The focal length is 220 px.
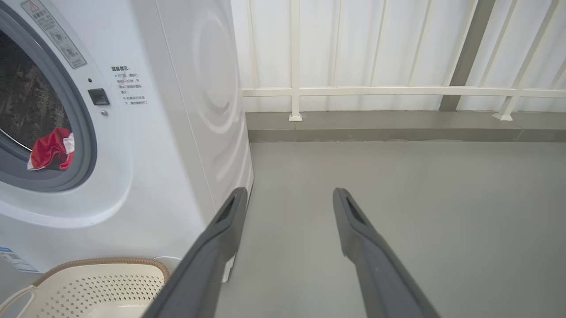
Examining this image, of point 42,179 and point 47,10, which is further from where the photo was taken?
point 42,179

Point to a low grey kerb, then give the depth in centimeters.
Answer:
[397, 127], 105.3 centimeters

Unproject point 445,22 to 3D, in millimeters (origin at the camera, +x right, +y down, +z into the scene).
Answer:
(765, -636, 964)

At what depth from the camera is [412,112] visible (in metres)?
1.199

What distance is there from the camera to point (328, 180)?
0.839m

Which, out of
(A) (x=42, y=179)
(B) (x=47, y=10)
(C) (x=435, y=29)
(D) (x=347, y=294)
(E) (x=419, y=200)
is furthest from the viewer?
(C) (x=435, y=29)

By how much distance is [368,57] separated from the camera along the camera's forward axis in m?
1.073

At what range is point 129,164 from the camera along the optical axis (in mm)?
332

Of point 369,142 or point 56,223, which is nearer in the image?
point 56,223

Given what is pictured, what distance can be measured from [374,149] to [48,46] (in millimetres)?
1049

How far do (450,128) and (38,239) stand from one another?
1500 mm

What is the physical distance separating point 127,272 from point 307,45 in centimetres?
110.0

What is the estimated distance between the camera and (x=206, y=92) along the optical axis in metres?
0.401

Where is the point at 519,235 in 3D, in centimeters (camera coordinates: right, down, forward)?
(67.9, 21.4, 58.1)

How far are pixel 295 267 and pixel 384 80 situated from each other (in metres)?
1.029

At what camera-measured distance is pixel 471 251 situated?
0.558 metres

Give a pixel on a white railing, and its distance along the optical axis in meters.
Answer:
(397,92), 1.086 meters

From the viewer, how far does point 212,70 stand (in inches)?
17.01

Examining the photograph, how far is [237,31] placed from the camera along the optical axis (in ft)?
3.280
